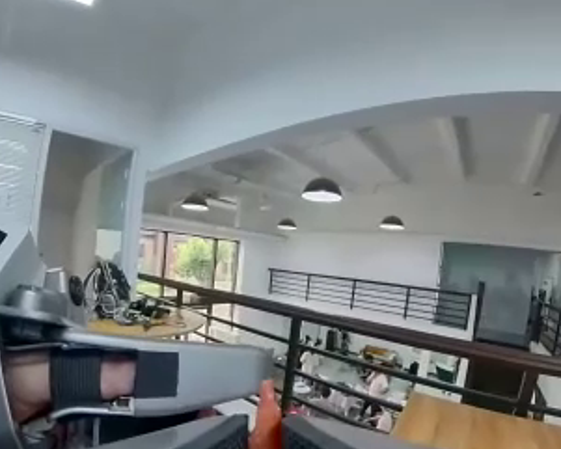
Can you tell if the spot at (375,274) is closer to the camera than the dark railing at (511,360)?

no

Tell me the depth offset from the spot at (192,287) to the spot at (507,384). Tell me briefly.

Just about 1.29 m.

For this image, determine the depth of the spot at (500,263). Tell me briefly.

About 5.19 m from the camera.

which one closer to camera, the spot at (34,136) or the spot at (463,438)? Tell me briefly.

The spot at (463,438) is closest.

